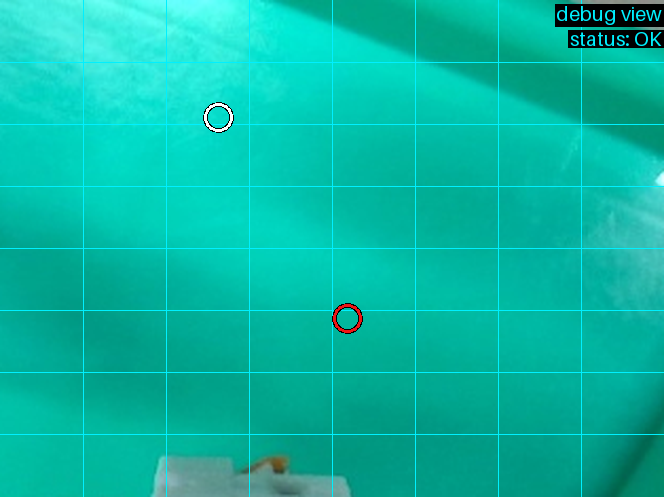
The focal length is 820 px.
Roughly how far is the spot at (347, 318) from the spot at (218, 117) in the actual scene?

Around 6.2 centimeters, point to point.

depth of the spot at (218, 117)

Around 20.8 centimeters.

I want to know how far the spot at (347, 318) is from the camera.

It's roughly 21.9 centimeters from the lens.

